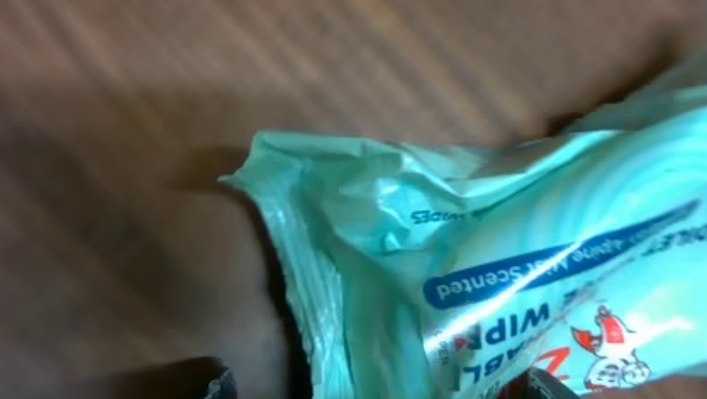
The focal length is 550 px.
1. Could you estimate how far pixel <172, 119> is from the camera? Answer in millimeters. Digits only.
98
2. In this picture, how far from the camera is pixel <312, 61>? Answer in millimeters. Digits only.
106
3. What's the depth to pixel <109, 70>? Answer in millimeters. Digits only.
96
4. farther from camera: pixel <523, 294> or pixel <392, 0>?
pixel <392, 0>
